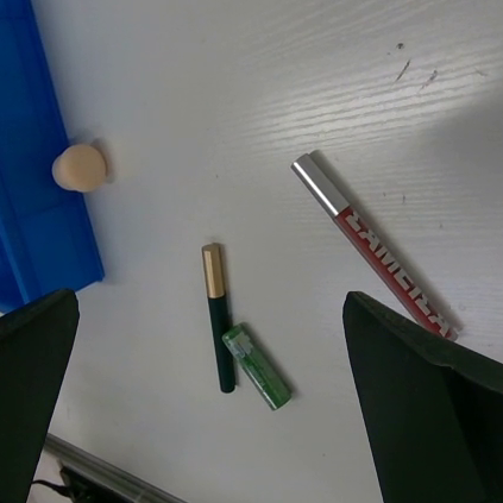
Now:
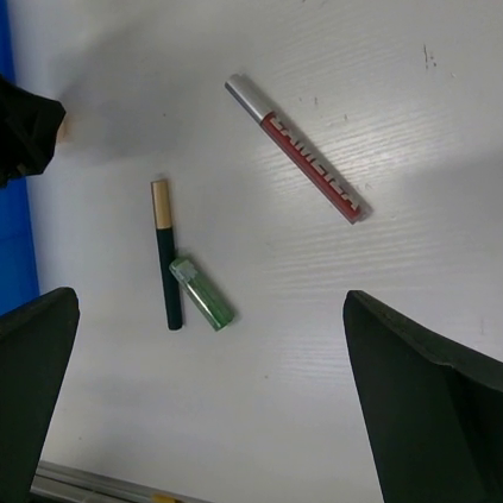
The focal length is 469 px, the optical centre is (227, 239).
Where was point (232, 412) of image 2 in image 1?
[286, 474]
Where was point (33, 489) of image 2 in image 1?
[91, 479]
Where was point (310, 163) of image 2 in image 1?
[393, 274]
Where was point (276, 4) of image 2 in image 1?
[361, 77]
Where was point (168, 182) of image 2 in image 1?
[222, 250]
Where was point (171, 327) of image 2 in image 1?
[223, 389]
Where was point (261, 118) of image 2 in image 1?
[334, 213]
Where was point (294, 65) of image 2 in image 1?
[379, 155]
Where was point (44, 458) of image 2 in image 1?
[98, 457]
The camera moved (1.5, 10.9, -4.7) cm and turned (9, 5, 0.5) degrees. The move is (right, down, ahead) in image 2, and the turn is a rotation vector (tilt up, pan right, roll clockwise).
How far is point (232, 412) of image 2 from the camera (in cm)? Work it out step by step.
Same point in image 1: (286, 474)
Lens distortion: small
With the camera's turn undone = (286, 474) rotated by (-9, -5, -0.5) degrees = (251, 572)
Disparity in y = 572 - 412 = 160 px
Pixels from centre = 572 - 239 = 333 px
Depth = (focal length * move down - pixels from centre * move ahead) / disparity = (469 * 10.9 - 333 * (-4.7)) / 160 = (5112.1 - (-1565.1)) / 160 = 6677.2 / 160 = 41.7 cm
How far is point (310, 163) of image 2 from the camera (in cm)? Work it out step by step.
Same point in image 1: (393, 274)
Lens distortion: small
With the camera's turn undone = (393, 274) rotated by (-9, -5, -0.5) degrees = (352, 346)
Disparity in y = 346 - 163 = 183 px
Pixels from centre = 346 - 239 = 107 px
Depth = (focal length * move down - pixels from centre * move ahead) / disparity = (469 * 10.9 - 107 * (-4.7)) / 183 = (5112.1 - (-502.9)) / 183 = 5615 / 183 = 30.7 cm
